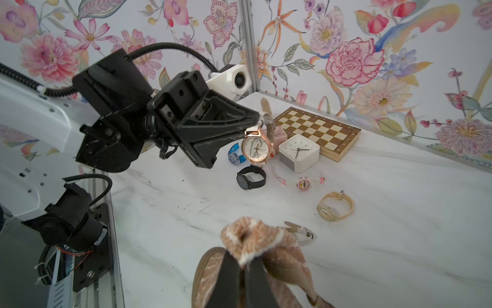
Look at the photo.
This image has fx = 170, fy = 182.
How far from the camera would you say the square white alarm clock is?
It's roughly 465mm from the lens.
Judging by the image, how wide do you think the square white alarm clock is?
I'd estimate 94mm.
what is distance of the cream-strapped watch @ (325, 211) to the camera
Estimated at 351mm.
